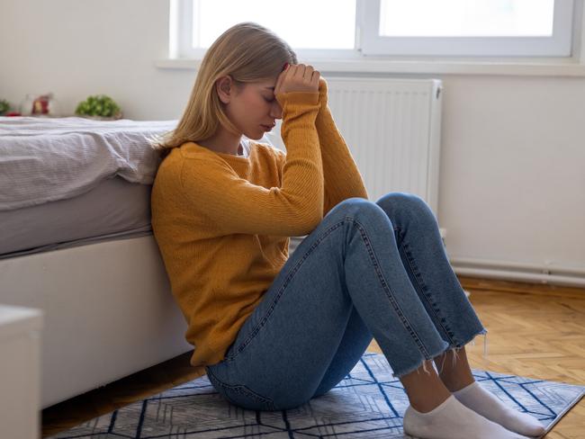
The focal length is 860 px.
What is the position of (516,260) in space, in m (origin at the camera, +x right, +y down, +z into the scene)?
(0.80, 0.15, 3.06)

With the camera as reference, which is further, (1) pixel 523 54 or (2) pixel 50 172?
(1) pixel 523 54

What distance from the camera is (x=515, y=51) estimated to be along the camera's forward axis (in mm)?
3066

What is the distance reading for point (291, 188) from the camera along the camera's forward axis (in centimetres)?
150

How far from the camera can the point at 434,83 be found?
9.70 feet

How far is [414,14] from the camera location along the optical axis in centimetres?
321

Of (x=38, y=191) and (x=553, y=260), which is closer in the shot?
(x=38, y=191)

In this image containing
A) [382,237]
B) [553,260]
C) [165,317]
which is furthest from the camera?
[553,260]

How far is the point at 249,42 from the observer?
156cm

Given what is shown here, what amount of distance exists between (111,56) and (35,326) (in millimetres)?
3000

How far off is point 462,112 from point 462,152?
142 millimetres

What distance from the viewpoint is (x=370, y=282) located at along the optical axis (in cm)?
141

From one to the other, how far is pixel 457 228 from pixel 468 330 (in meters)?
1.59

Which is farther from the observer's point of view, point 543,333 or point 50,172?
point 543,333

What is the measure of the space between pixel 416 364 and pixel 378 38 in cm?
206

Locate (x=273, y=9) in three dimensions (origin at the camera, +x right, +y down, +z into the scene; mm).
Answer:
(-78, -849, 3469)

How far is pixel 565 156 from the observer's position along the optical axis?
2955 millimetres

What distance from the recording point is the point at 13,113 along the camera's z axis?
3598mm

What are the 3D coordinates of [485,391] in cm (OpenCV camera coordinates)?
(36, 32, 159)

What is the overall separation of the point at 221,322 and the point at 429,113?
1634 mm

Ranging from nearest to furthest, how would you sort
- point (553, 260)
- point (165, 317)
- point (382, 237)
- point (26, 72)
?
point (382, 237) < point (165, 317) < point (553, 260) < point (26, 72)

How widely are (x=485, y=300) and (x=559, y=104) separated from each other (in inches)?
28.6

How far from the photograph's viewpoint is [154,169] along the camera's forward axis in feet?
5.50
